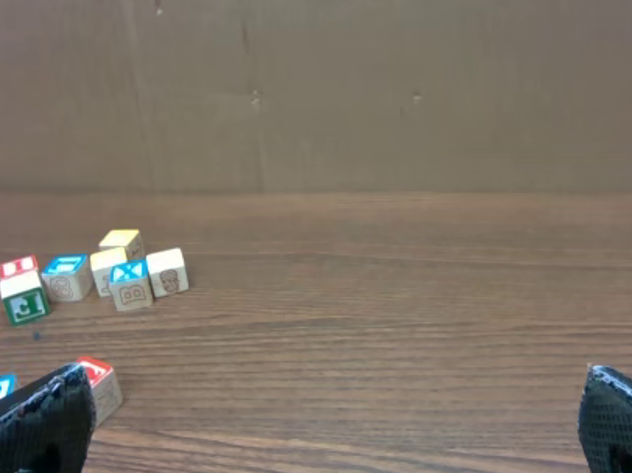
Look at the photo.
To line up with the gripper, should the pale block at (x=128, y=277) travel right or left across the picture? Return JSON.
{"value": "right"}
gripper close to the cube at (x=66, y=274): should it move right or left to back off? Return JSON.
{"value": "right"}
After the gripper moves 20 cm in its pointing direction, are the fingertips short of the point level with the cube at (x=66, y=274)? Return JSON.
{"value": true}
